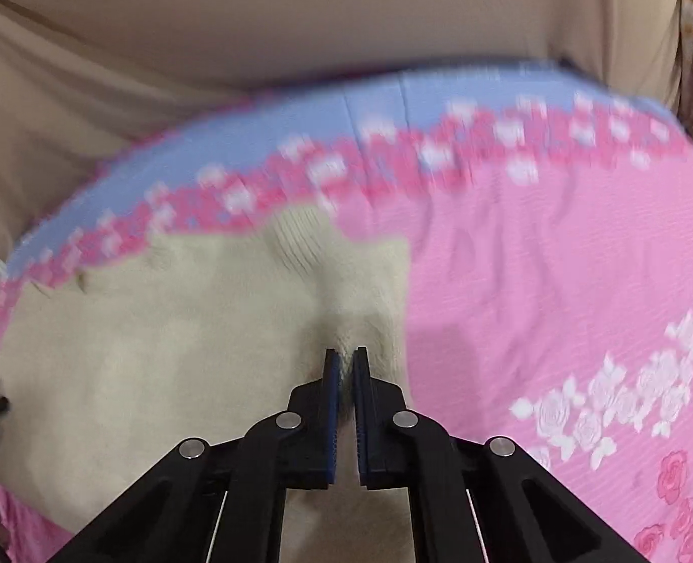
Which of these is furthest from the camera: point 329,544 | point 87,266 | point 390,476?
point 87,266

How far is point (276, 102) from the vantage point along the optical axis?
39.9cm

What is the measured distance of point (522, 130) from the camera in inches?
10.10

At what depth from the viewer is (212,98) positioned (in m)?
0.439

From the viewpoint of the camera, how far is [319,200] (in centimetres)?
25.6

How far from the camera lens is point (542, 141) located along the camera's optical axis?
24.4cm

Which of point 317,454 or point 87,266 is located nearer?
point 317,454

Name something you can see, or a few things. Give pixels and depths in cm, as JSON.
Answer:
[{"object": "sheet", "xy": [547, 271], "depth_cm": 18.0}]

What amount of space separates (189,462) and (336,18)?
1.477 feet

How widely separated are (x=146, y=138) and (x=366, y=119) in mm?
472

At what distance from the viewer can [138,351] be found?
0.209 metres

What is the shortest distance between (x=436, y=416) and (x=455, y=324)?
2.20 inches

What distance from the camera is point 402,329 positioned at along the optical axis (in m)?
0.178

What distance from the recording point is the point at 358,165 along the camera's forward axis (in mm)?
272

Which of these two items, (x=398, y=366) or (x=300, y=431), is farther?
(x=398, y=366)

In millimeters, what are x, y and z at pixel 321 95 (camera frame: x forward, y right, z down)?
(372, -34, -255)

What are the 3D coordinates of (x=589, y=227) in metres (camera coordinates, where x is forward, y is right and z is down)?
(0.189, 0.191, -0.043)

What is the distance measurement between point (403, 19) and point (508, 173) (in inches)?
10.34
